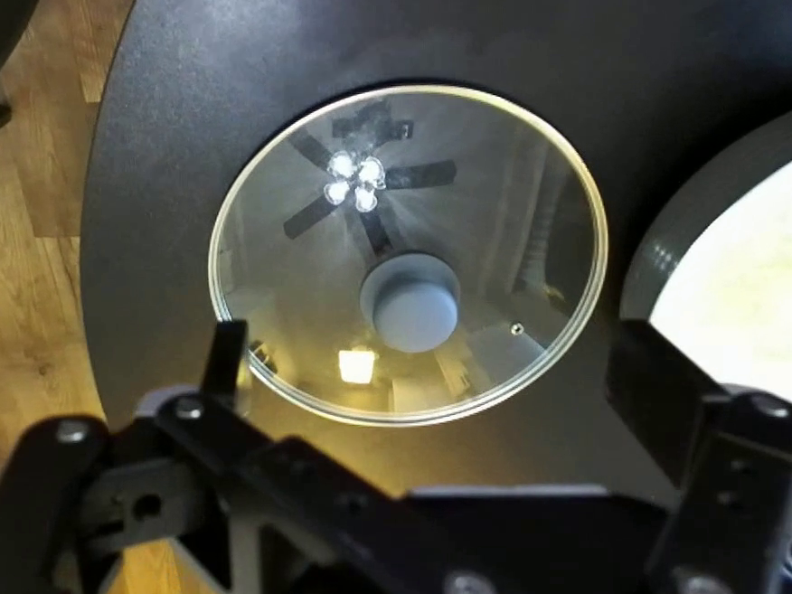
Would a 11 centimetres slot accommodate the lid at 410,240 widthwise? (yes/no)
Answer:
No
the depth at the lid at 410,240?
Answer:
Approximately 43.6 centimetres
